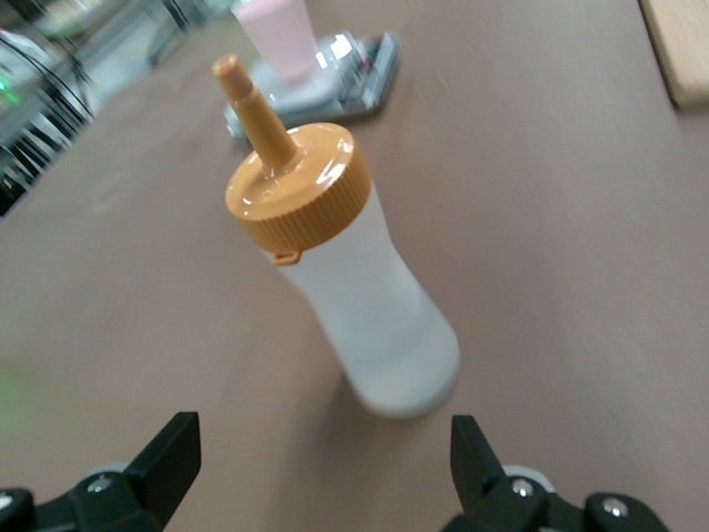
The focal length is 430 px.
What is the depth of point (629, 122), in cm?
32.7
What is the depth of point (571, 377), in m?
0.229
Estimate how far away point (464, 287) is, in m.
0.289
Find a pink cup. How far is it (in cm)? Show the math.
Pixel: (277, 24)
Opposite edges: (256, 46), (311, 29)
Size in the image = √((311 - 256)² + (46 - 29)²) = 58 px
Real size ≈ 6.4 cm
Depth = focal length · real size / size in the image = 430 · 6.4 / 58 = 47.4 cm
